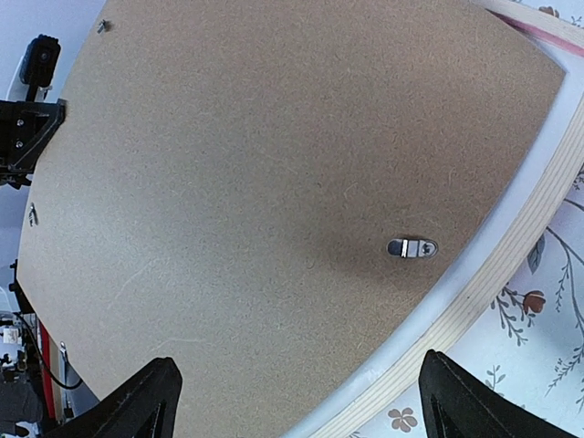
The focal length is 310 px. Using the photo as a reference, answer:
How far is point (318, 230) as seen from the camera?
0.460 feet

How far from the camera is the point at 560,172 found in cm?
10.1

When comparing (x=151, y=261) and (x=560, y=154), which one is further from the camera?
(x=151, y=261)

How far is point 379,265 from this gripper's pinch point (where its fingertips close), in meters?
0.061

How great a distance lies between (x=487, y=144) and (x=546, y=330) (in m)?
0.093

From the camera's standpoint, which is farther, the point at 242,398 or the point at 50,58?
the point at 50,58

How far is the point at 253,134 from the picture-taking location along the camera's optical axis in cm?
14.9

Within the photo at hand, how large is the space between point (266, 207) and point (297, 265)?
0.031m

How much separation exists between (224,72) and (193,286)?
0.118 m

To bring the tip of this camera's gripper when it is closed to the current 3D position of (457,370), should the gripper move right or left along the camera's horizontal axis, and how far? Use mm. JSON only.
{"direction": "right", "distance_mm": 46}

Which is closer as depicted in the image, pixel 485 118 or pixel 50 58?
pixel 485 118

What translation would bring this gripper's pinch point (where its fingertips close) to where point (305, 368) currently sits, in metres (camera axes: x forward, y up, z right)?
(0.051, -0.024, 0.004)

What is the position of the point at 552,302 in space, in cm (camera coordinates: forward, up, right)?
(10.7, -4.0, 12.2)

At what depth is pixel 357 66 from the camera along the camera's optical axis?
13.1cm

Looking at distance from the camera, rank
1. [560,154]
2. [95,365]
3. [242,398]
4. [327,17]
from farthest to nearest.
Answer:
[95,365], [242,398], [327,17], [560,154]

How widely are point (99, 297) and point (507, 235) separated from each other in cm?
25.7

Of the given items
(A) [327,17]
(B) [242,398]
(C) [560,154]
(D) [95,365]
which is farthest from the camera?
(D) [95,365]

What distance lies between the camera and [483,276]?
11.8 centimetres

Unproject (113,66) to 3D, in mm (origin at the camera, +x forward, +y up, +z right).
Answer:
(179, 108, -129)

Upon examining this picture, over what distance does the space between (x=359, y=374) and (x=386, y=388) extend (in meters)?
0.016

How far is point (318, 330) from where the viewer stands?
0.141 m

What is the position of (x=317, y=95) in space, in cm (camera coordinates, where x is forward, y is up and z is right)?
(13.8, 5.7, 1.1)

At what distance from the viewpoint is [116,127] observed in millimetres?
180

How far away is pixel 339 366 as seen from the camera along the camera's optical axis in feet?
0.453

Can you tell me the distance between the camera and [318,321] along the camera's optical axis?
0.141 meters

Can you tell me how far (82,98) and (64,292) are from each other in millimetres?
165

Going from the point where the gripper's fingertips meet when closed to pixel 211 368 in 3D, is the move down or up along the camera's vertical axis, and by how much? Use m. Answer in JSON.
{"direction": "down", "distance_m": 0.035}
